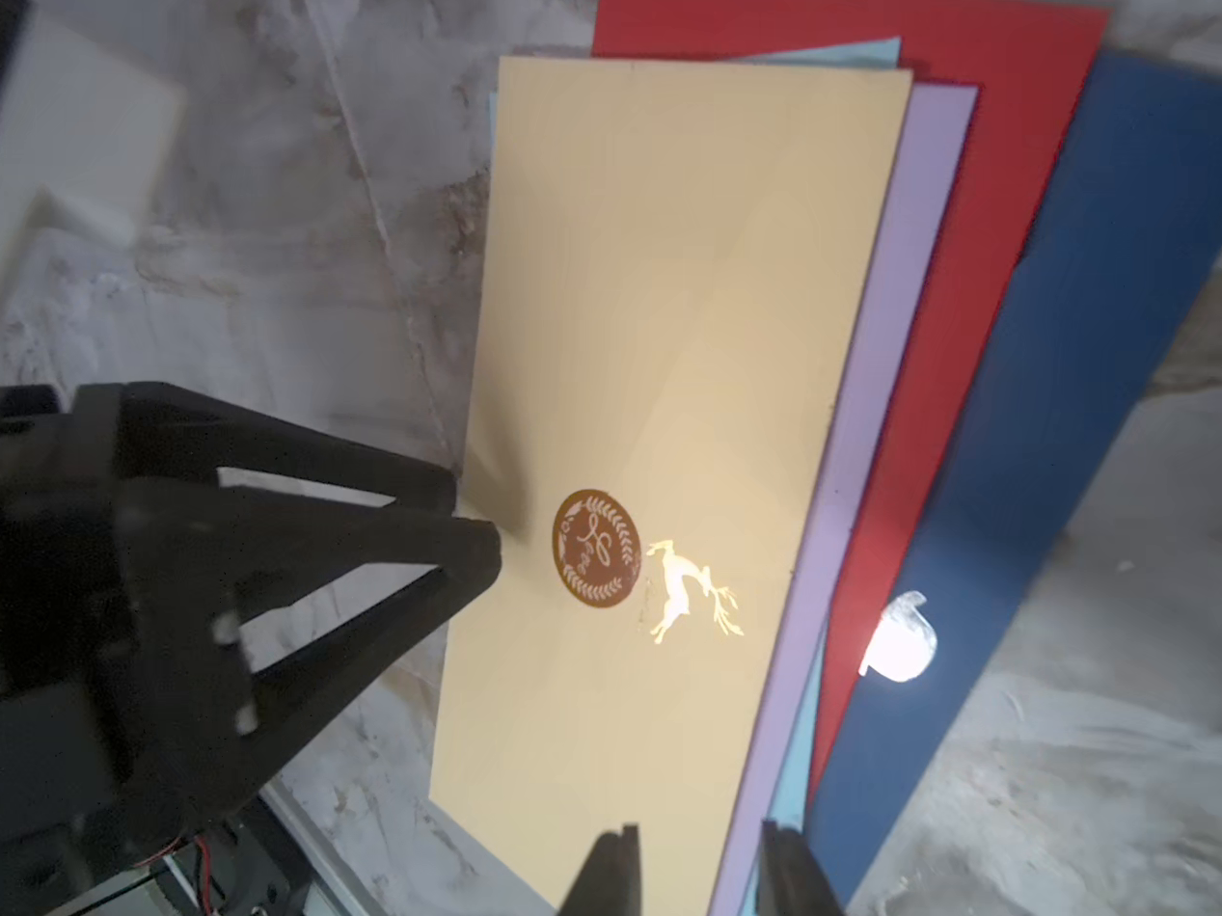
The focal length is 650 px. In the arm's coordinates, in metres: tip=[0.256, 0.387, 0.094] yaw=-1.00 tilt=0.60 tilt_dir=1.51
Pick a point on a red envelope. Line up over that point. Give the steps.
Red envelope: pixel (1018, 49)
Spot straight below the gripper: (845, 688)
Error right in the picture ≈ 0.031 m
Error up in the picture ≈ 0.124 m
Picture right, in the arm's axes = (cos(yaw), sin(yaw)) = (cos(-1.00), sin(-1.00)) = (0.540, -0.841)
Picture up, in the arm's axes = (-sin(yaw), cos(yaw)) = (0.841, 0.540)
Move = error right × picture right + error up × picture up = 0.031 × (0.540, -0.841) + 0.124 × (0.841, 0.540) = (0.121, 0.041) m
Target = tip + move = (0.256, 0.387) + (0.121, 0.041) = (0.377, 0.428) m
Length of the move = √(0.121² + 0.041²) = 0.128 m
Lined up to begin with (within 0.02 m)? 0.128 ≥ 0.02, so no
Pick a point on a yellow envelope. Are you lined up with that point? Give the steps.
Yellow envelope: pixel (691, 186)
Spot straight below the gripper: (845, 688)
Error right in the picture ≈ -0.039 m
Error up in the picture ≈ 0.111 m
Picture right, in the arm's axes = (cos(yaw), sin(yaw)) = (cos(-1.00), sin(-1.00)) = (0.540, -0.841)
Picture up, in the arm's axes = (-sin(yaw), cos(yaw)) = (0.841, 0.540)
Move = error right × picture right + error up × picture up = -0.039 × (0.540, -0.841) + 0.111 × (0.841, 0.540) = (0.072, 0.093) m
Target = tip + move = (0.256, 0.387) + (0.072, 0.093) = (0.328, 0.480) m
Length of the move = √(0.072² + 0.093²) = 0.118 m
Lined up (within 0.02 m)? 0.118 ≥ 0.02, so no
